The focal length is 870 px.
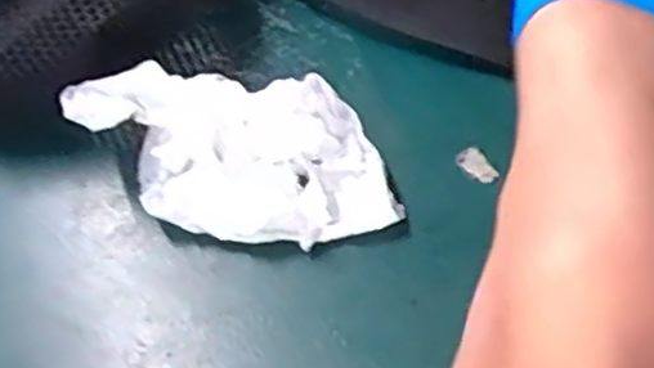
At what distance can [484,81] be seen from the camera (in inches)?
12.09

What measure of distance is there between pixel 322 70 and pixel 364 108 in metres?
0.02

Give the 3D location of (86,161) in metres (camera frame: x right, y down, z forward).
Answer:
(-0.087, -0.008, 0.314)

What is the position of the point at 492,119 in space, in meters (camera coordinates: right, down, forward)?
(0.057, -0.022, 0.296)

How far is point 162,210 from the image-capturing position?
0.934ft

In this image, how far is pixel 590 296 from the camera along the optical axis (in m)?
0.14

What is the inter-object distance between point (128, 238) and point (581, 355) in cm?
18.6

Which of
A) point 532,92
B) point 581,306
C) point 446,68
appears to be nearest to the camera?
point 581,306

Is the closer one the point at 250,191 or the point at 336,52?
the point at 250,191

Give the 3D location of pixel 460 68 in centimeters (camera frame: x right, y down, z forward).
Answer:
(4.8, -4.2, 31.2)

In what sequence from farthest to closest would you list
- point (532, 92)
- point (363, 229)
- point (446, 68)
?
point (446, 68) → point (363, 229) → point (532, 92)

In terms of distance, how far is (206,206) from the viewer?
0.924 feet

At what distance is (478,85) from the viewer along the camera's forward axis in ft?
1.01

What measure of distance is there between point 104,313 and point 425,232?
10.5 cm

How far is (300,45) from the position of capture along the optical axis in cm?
33.2

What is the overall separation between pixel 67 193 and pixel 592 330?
21.5 cm

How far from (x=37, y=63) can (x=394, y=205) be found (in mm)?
131

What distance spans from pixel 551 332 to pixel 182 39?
22.7 cm

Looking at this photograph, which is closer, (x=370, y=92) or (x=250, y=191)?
(x=250, y=191)

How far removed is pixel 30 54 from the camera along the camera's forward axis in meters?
0.30

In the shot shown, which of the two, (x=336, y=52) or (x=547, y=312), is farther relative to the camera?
(x=336, y=52)

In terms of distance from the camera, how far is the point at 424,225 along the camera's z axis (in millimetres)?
279

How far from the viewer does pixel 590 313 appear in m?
0.14
